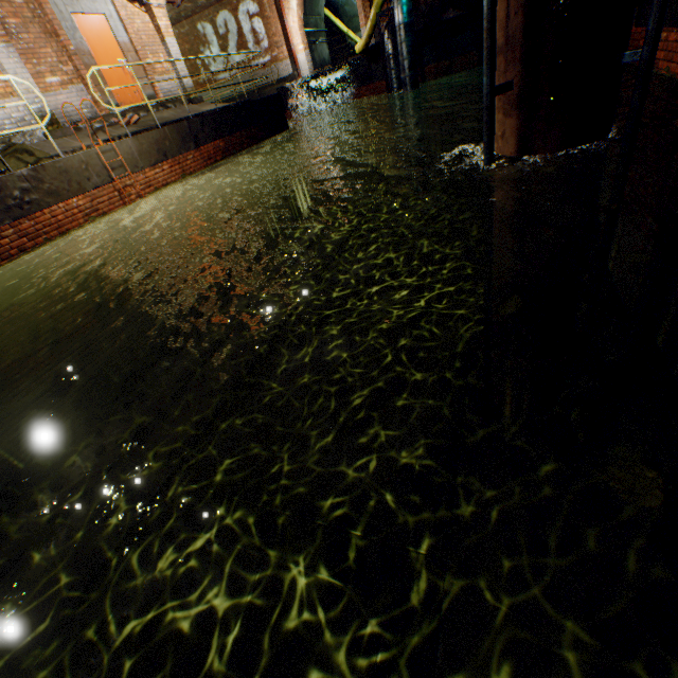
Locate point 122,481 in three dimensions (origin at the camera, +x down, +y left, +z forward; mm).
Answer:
(2684, 4082, 6387)

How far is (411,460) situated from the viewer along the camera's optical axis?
5559 mm

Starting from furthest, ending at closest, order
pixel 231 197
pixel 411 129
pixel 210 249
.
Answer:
pixel 411 129
pixel 231 197
pixel 210 249

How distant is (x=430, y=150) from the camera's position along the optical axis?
1675 centimetres

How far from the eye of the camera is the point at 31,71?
26.2ft

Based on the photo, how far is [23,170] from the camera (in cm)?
611

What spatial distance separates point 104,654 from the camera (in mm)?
4531

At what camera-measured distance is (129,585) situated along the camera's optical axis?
16.7 feet

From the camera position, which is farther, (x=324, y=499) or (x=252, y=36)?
(x=252, y=36)

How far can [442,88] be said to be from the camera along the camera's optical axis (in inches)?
592

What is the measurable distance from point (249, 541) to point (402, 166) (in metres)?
17.8

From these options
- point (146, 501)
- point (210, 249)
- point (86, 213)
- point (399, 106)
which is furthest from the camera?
point (399, 106)

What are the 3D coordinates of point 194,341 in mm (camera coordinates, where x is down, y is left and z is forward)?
(71, 3879, 9094)

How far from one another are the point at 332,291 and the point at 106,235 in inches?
234

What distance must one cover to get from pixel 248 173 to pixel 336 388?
28.0 feet

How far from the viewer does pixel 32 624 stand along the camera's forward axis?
4.82 meters

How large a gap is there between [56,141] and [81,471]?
25.5 ft

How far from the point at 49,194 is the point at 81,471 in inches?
210

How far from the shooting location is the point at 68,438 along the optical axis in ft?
22.1

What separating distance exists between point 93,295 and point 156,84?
7886 mm

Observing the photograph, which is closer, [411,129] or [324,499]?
[324,499]

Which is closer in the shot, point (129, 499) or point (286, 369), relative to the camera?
point (129, 499)

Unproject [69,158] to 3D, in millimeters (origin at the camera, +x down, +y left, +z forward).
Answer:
(-3594, 5365, 6746)
